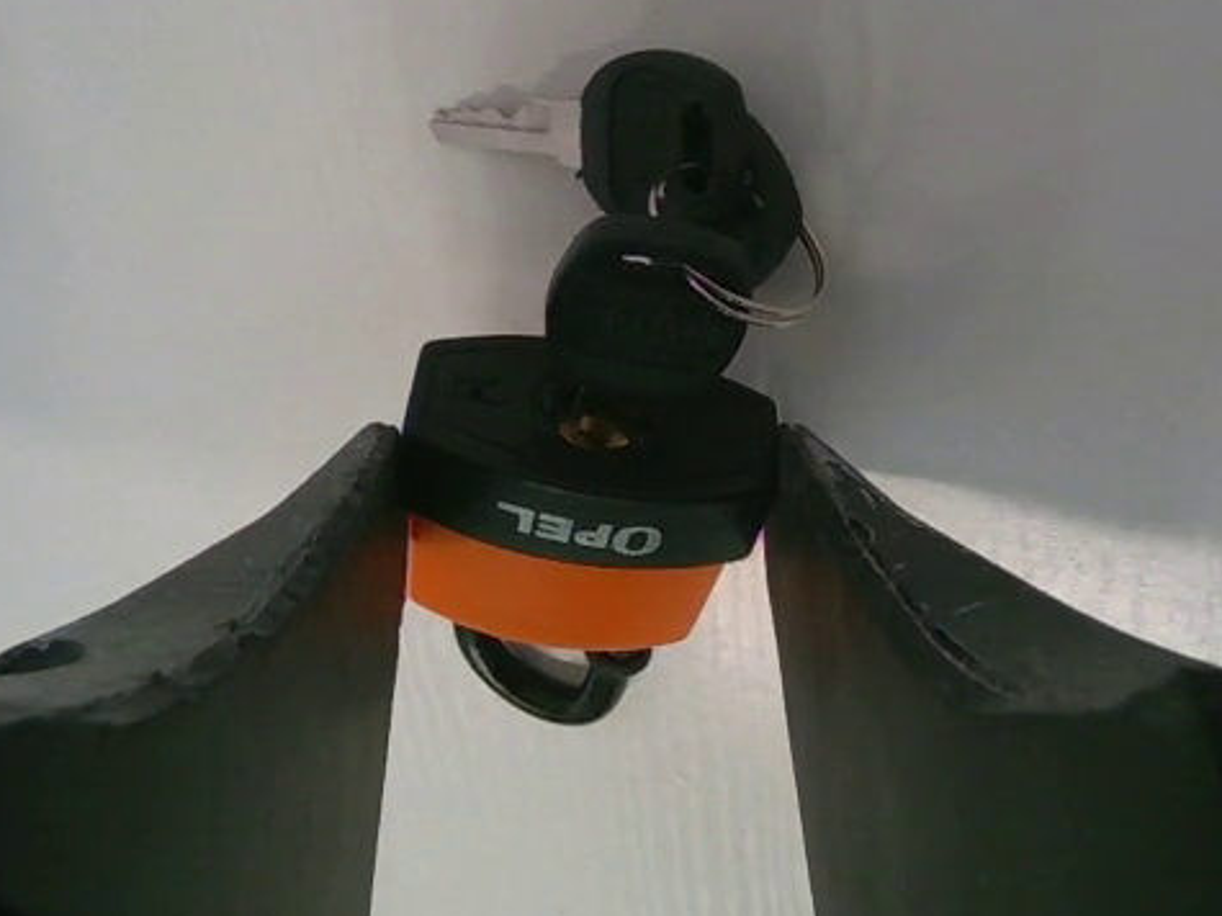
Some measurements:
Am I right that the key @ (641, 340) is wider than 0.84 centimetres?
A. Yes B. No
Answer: A.
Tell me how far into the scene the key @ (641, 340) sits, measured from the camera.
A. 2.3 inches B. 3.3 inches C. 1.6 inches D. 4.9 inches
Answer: D.
